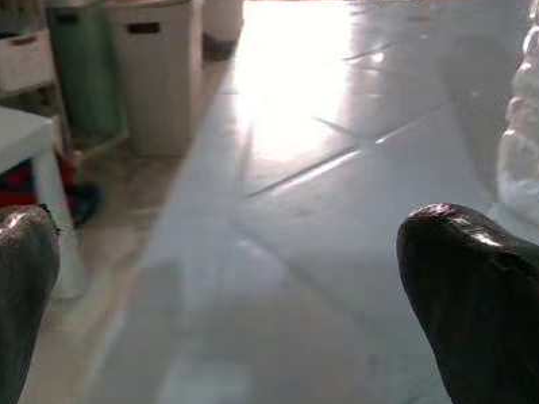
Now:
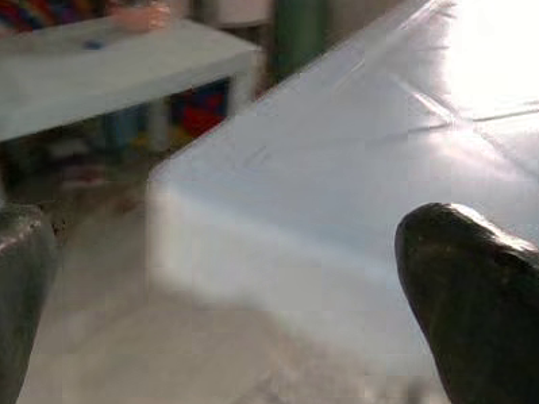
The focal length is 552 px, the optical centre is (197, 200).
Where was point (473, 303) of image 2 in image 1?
on the gripper
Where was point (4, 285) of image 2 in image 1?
on the gripper
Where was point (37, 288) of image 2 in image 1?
on the gripper
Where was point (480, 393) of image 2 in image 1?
on the gripper
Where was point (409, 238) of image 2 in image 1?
on the gripper
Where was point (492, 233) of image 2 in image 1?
on the gripper
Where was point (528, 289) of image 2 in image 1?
on the gripper
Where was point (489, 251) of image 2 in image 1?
on the gripper
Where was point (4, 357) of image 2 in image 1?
on the gripper
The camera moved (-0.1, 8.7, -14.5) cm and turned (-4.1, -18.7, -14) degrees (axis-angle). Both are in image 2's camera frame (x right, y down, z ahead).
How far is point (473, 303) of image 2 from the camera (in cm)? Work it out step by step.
Same point in image 1: it moves with the camera, so can't triangulate
Depth by eye ≈ 7.9 cm
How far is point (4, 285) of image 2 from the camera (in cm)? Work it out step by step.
Same point in image 1: it moves with the camera, so can't triangulate
Depth by eye ≈ 7.7 cm
